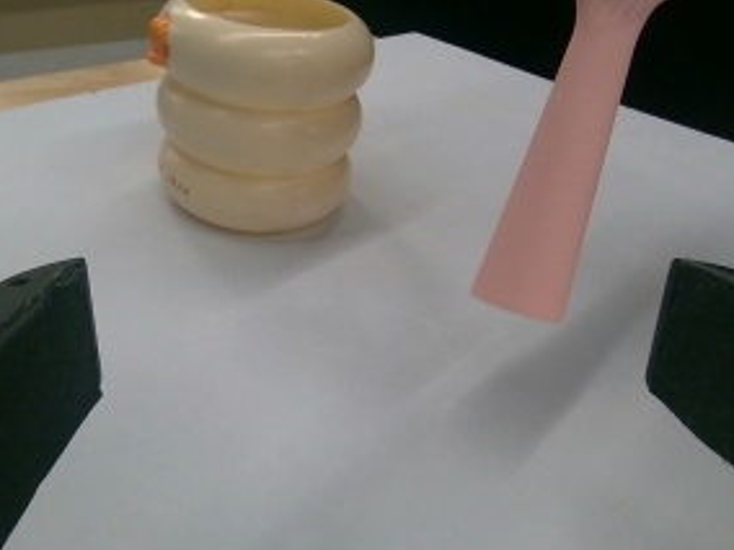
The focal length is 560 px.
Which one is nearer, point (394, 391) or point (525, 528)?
point (525, 528)

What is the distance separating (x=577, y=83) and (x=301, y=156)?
4.75 inches

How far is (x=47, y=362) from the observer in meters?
0.073

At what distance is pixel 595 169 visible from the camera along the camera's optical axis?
18.8cm

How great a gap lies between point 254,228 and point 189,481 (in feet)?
0.433

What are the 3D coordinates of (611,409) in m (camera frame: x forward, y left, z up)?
(0.236, -0.097, -0.054)

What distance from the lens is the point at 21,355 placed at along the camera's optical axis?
0.067m

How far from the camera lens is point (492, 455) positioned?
0.675ft

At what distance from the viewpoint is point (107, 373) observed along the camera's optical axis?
7.84 inches

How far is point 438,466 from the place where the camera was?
0.648 feet

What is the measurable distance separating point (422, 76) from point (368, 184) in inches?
8.77

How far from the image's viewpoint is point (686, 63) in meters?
0.734

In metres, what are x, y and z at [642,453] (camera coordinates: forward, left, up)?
(0.221, -0.102, -0.067)

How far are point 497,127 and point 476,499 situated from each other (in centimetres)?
33.1

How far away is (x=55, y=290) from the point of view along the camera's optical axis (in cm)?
7.6

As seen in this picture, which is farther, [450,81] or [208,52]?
[450,81]

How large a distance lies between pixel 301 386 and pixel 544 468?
9.2cm

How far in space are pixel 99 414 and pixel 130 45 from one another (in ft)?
5.129

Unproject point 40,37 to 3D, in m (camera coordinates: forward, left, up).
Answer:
(1.312, 0.815, 0.594)

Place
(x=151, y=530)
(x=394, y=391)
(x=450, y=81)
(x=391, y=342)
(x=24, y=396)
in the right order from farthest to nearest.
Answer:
(x=450, y=81) > (x=391, y=342) > (x=394, y=391) > (x=151, y=530) > (x=24, y=396)

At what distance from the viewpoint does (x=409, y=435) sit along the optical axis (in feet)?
0.674

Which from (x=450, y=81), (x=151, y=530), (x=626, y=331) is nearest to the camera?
(x=151, y=530)

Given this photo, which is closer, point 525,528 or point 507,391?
point 525,528
